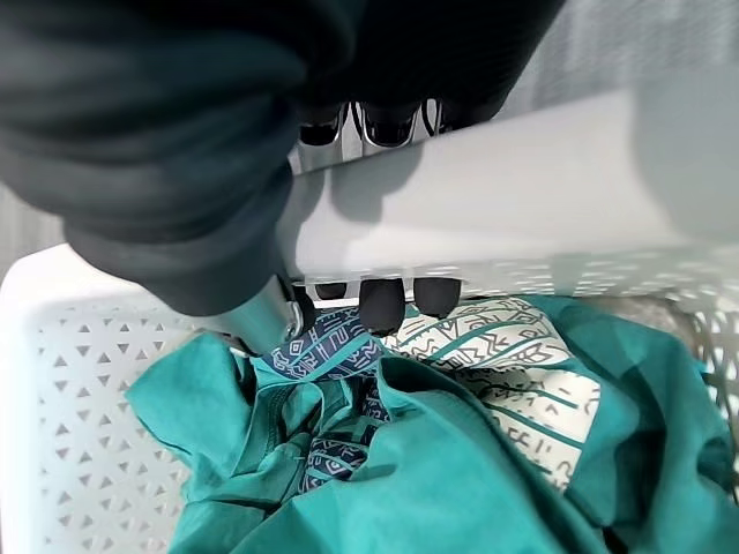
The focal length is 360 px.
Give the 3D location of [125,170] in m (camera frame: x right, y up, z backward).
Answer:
(-0.025, 0.014, -0.040)

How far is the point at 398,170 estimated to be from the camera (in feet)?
0.21

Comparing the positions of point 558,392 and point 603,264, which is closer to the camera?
point 603,264

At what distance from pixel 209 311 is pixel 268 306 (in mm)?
12

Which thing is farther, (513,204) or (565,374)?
(565,374)

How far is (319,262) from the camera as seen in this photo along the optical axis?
0.07m

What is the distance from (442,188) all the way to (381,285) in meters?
0.04

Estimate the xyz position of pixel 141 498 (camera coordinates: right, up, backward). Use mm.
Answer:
(-100, -97, -174)

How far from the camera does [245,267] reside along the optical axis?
61 millimetres

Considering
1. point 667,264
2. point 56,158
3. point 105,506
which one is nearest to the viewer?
point 56,158

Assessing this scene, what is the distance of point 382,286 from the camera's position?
93 mm

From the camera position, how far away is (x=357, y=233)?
70 mm

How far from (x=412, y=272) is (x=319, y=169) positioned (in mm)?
28

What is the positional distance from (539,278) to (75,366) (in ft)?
0.55

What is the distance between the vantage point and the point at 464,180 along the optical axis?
0.06m

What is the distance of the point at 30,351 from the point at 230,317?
0.354 ft

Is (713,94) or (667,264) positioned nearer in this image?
(713,94)

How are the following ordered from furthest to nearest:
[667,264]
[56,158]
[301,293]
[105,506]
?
[105,506], [301,293], [667,264], [56,158]

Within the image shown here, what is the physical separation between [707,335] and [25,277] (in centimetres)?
22.1

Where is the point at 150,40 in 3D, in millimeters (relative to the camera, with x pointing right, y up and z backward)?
(-18, 22, -32)

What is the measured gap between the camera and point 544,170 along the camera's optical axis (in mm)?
56

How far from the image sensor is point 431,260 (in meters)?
0.07

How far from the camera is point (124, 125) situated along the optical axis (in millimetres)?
36
